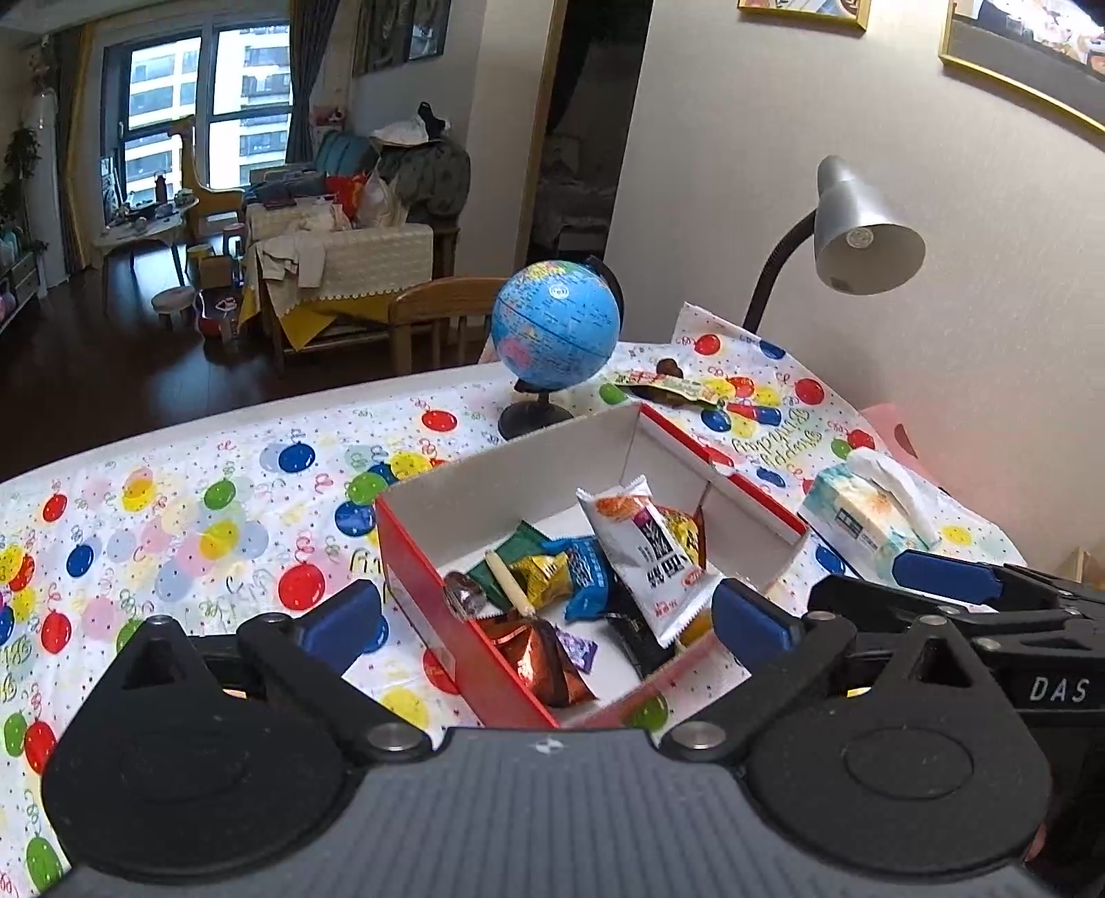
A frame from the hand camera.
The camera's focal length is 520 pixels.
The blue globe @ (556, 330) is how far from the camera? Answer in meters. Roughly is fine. I'd estimate 0.49 m.
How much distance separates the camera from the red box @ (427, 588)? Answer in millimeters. The depth is 320 mm.
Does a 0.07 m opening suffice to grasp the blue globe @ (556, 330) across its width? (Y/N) N.
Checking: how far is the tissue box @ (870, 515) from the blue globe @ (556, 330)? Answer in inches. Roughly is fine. approx 15 in
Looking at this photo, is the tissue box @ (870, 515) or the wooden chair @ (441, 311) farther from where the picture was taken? The more distant is the wooden chair.
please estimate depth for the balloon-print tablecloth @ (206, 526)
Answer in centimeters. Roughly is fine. It's about 42 cm away.
